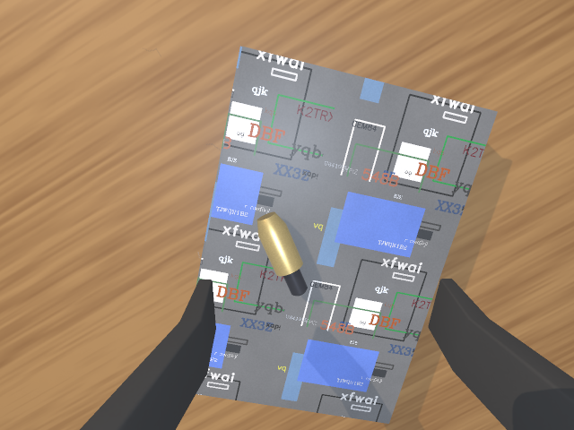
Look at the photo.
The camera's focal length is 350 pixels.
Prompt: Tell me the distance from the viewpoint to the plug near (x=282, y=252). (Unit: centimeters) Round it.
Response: 16

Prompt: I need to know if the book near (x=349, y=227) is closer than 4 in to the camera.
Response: no

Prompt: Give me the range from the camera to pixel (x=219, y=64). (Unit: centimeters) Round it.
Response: 18

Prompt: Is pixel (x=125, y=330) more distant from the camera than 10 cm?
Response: yes

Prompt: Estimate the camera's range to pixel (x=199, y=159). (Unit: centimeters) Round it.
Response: 19

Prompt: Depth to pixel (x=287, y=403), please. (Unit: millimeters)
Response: 197

